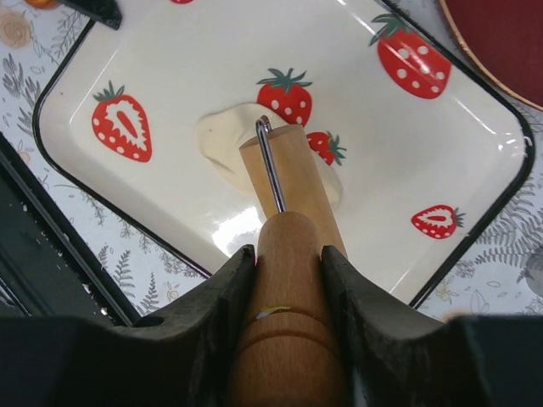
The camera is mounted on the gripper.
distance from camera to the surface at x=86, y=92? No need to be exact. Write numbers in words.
three hundred ten millimetres
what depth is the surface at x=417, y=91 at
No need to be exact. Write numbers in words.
three hundred millimetres
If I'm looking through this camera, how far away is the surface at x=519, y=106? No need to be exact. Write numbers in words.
three hundred four millimetres
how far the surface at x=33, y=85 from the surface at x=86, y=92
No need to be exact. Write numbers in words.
forty-six millimetres
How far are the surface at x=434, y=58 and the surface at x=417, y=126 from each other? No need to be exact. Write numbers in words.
fifty-five millimetres
